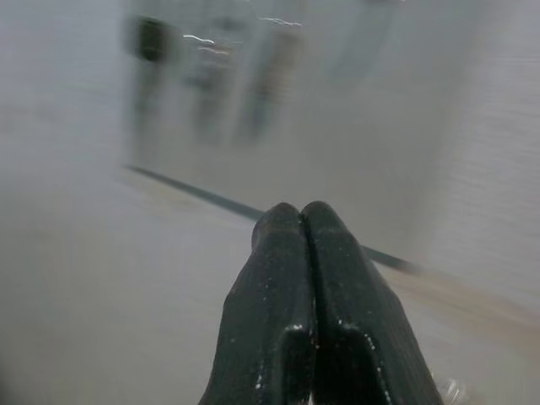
The surface at (242, 290) has a depth from the camera of 6.5 centimeters.
The estimated depth of the surface at (261, 159) from the camera is 27.5 centimeters.
Given the surface at (338, 234) and the surface at (509, 286), the farther one from the lens is the surface at (509, 286).
Relative to the camera, the surface at (121, 136) sits at a depth of 35.0 centimeters.
The range from the camera to the surface at (179, 79) is 29.2 centimeters.
The depth of the surface at (137, 181) is 35.7 centimeters.
The segment joining the surface at (261, 159) and the surface at (338, 234) has a length of 20.3 centimeters.
As the crow flies, the surface at (509, 286) to the surface at (242, 290) is 22.3 centimeters.
